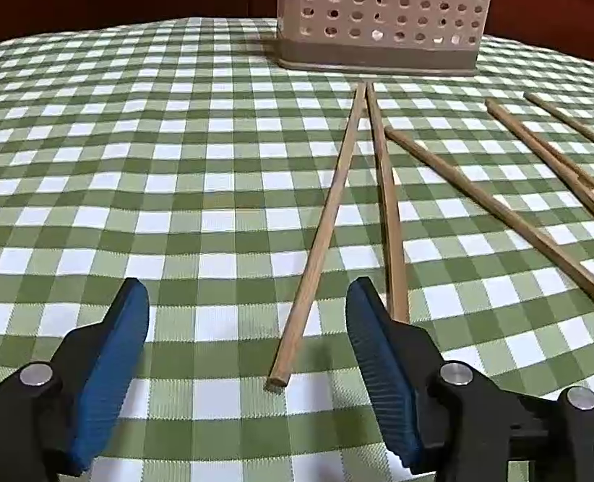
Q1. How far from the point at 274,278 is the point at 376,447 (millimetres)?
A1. 77 millimetres or so.

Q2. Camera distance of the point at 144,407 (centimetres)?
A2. It's 12.8 centimetres away.

